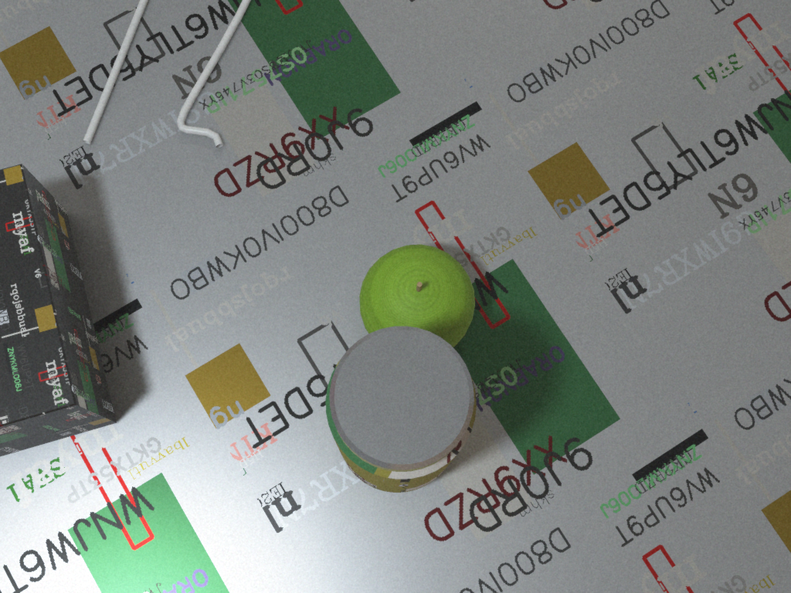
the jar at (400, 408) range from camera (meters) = 0.407
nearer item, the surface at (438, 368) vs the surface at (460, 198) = surface at (438, 368)
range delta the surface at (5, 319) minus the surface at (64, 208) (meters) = -0.091
